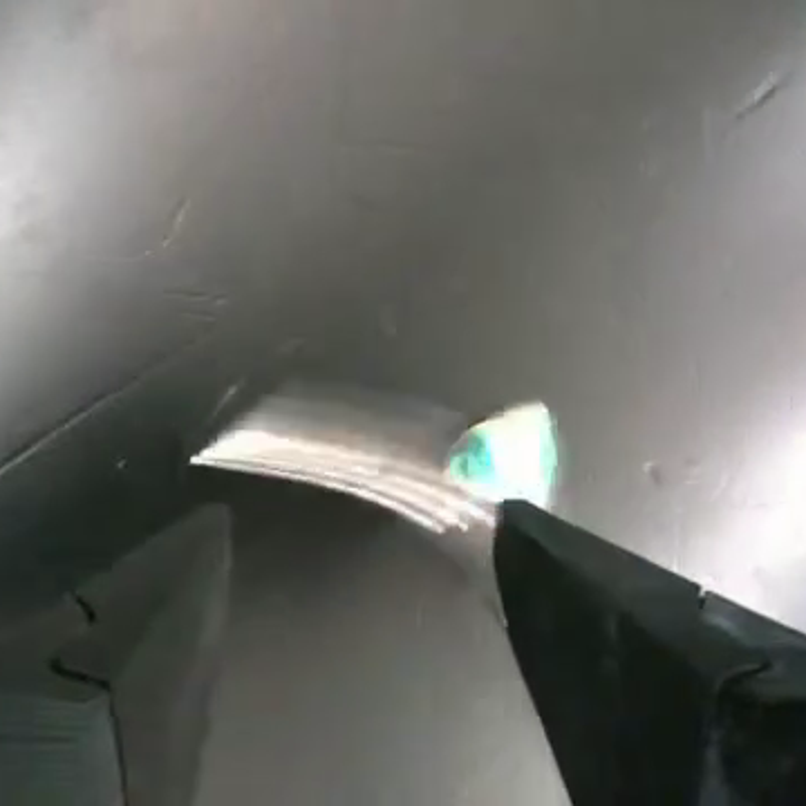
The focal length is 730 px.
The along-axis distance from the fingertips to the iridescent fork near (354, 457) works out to 1.3 cm.
